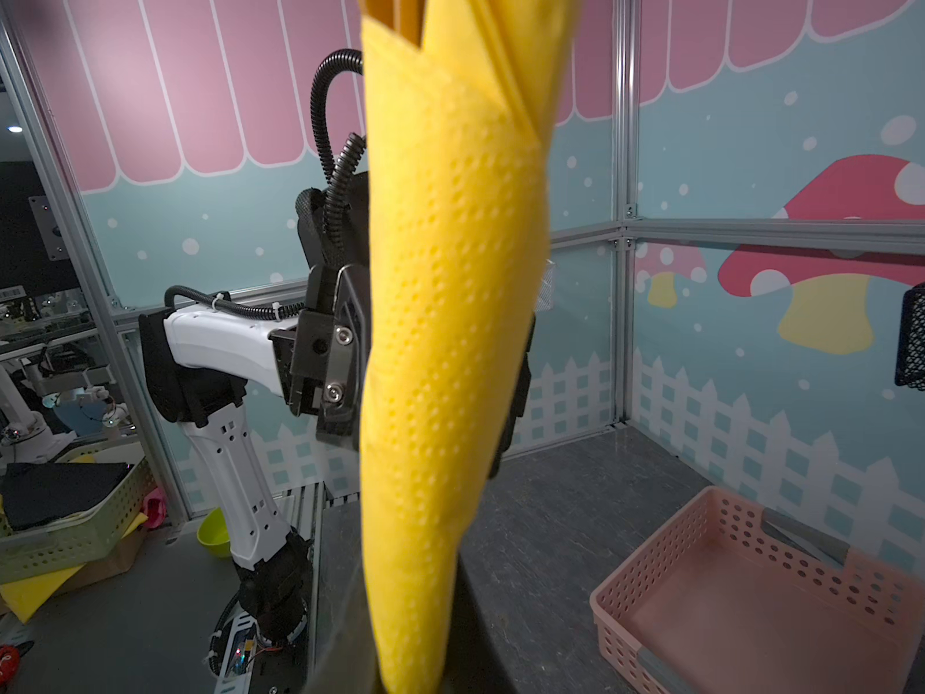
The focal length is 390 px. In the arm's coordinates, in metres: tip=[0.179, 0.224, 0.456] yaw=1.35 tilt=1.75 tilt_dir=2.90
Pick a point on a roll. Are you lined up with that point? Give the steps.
Roll: at (448, 301)
Spot straight below the gripper: below the picture
Gap right in the picture ≈ 0.013 m
Gap up in the picture ≈ -0.025 m, ignoring height (the point only appears above the landing spot because of the viewpoint)
Picture right, in the arm's axes = (cos(yaw), sin(yaw)) = (cos(1.35), sin(1.35)) = (0.219, 0.976)
Picture up, in the arm's axes = (-sin(yaw), cos(yaw)) = (-0.976, 0.219)
Move = gap right · picture right + gap up · picture up = 0.013 · (0.219, 0.976) + (-0.025) · (-0.976, 0.219) = (0.027, 0.007) m
Target = tip + move = (0.179, 0.224) + (0.027, 0.007) = (0.206, 0.231) m
Length of the move = √(0.027² + 0.007²) = 0.028 m
Lined up (within 0.02 m)? 0.028 ≥ 0.02, so no
